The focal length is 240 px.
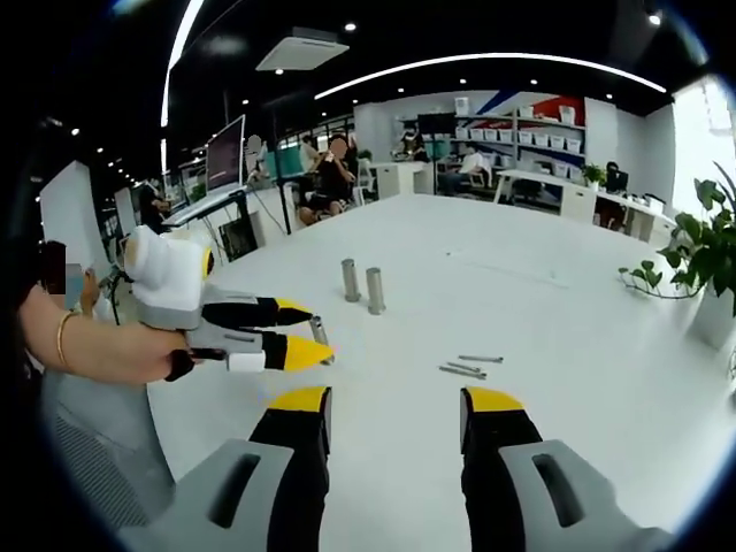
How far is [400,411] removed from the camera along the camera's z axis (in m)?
0.21

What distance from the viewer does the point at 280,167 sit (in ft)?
5.49

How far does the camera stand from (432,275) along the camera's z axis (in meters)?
0.43

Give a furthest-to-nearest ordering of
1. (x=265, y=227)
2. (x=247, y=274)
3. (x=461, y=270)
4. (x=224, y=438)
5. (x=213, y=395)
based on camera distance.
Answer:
(x=265, y=227)
(x=247, y=274)
(x=461, y=270)
(x=213, y=395)
(x=224, y=438)

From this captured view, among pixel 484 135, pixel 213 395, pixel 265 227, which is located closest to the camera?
pixel 213 395

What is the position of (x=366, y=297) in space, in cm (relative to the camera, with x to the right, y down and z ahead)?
(-2.6, 2.6, 38.2)

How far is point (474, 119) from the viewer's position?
4.29 m

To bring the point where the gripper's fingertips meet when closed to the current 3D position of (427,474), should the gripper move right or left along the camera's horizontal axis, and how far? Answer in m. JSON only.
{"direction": "right", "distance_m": 0.032}

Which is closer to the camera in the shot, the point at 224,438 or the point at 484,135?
the point at 224,438

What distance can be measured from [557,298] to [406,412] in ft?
1.02

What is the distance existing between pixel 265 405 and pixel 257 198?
2160 millimetres

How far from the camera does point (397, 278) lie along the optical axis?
0.43 meters

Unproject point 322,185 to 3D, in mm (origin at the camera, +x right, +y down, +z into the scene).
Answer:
(-662, -1037, 2469)

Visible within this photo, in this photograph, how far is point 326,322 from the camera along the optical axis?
0.33 metres

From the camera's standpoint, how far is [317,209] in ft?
7.80

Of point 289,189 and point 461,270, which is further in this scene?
point 289,189

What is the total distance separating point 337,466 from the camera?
0.16 metres

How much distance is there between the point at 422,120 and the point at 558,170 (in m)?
2.86

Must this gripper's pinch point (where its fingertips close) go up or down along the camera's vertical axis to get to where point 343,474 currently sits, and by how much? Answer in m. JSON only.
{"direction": "down", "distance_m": 0.099}

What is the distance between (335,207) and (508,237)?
76.04 inches

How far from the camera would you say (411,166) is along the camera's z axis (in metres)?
3.52

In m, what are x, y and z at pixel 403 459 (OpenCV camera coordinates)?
(0.017, 0.150, 0.164)

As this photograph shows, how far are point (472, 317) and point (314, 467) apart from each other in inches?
11.65

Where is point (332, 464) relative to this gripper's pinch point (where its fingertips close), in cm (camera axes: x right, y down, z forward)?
(-4.7, 9.5, 3.6)

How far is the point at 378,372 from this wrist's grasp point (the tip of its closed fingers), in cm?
13.4

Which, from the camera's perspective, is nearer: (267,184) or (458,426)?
(458,426)

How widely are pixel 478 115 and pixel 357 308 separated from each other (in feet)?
18.74
